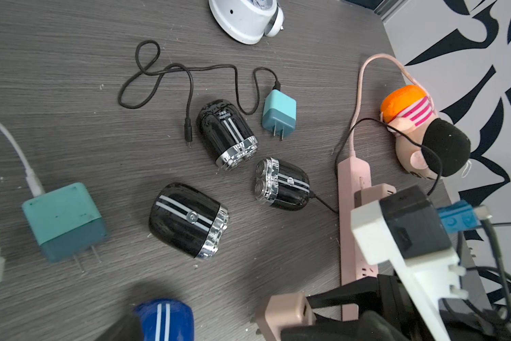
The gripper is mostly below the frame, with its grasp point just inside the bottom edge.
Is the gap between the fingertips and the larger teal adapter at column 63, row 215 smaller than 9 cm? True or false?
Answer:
false
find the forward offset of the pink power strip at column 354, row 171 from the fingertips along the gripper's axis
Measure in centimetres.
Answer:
25.2 cm
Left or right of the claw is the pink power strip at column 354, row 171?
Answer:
right
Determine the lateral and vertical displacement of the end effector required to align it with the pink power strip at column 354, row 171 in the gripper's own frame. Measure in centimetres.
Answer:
right: 15.9 cm and down: 3.2 cm
